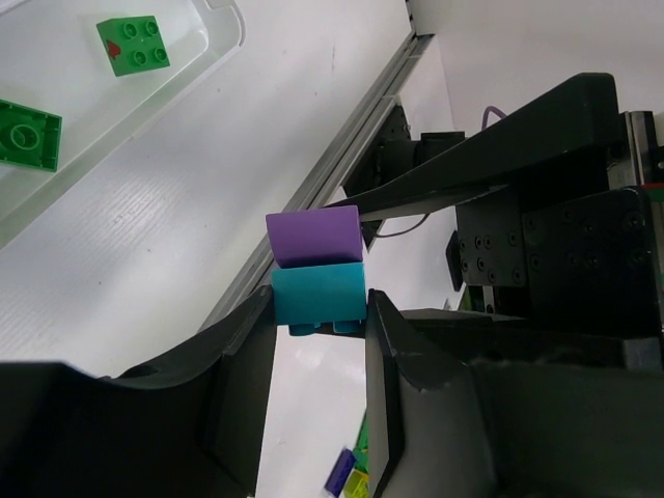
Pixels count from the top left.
Compared with the tray at [223, 21], the cyan lego at [317, 294] is, in distance from the camera, closer.
Vertical direction in the photo, the cyan lego at [317, 294] to the tray at [223, 21]: up.
Compared with the purple lego at [314, 236], the tray at [223, 21] is, in distance from the camera, farther.
In order to be centred horizontally, the tray at [223, 21] would have to be shifted to the right.
